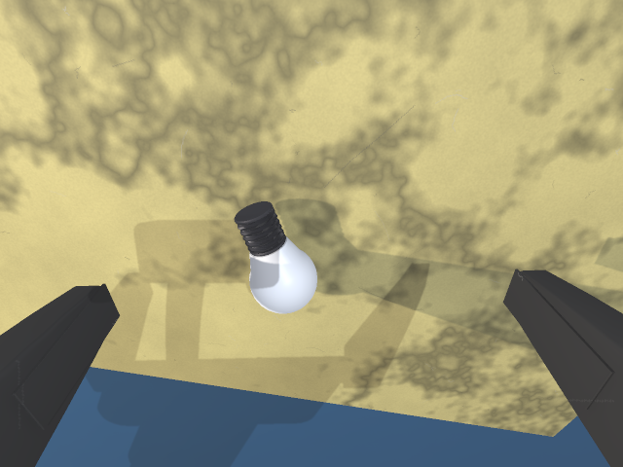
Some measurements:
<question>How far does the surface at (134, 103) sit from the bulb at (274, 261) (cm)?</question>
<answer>6.7 cm.</answer>
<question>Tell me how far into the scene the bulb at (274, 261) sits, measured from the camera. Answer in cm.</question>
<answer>10.7 cm.</answer>
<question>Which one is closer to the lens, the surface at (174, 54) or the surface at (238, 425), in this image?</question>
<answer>The surface at (174, 54).</answer>
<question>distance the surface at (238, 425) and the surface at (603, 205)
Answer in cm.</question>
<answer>21.2 cm.</answer>
